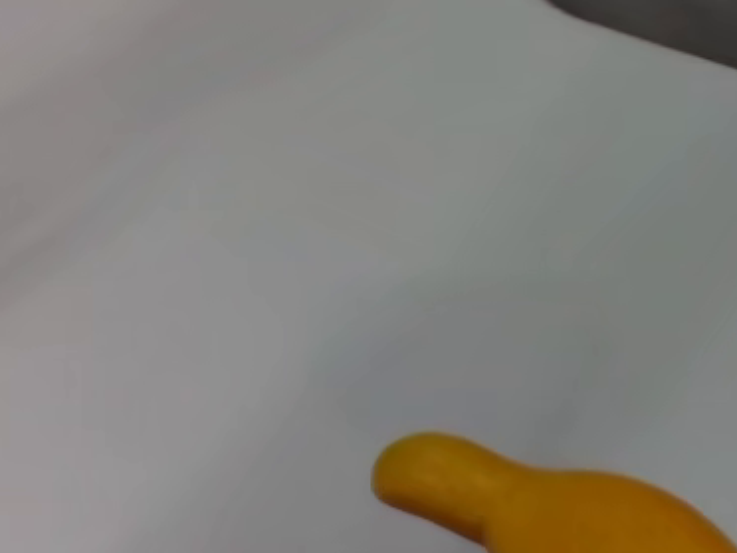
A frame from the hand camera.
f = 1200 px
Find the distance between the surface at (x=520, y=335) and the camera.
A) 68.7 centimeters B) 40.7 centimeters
B
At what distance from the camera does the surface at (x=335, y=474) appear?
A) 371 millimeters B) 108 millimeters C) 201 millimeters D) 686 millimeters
A
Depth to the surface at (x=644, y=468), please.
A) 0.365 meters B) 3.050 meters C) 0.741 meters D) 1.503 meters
A
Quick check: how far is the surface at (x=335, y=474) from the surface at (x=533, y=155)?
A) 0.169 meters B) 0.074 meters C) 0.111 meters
A
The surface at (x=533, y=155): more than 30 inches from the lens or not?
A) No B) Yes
A
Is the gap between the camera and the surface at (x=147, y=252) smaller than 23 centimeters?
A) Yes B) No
B
